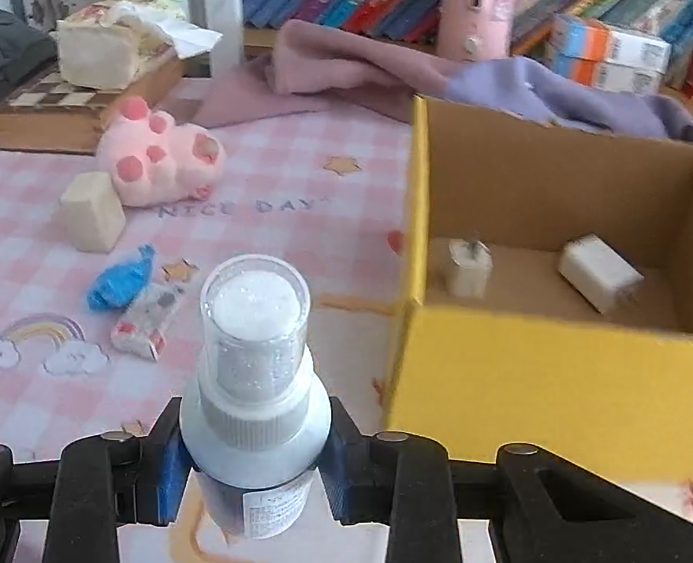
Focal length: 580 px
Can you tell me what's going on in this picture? A black gripper is holding a white bottle with a clear cap above a table with a pink checked covering, where a yellow box, a pink plush toy and some small items are lying around.
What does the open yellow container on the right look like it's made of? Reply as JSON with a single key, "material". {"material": "cardboard"}
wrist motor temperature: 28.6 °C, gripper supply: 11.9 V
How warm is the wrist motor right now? 28.6 °C
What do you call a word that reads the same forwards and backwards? A palindrome
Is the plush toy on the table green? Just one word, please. No
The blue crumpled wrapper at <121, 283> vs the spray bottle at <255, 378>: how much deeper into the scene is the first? 29.0 cm
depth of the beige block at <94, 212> 41.1 cm
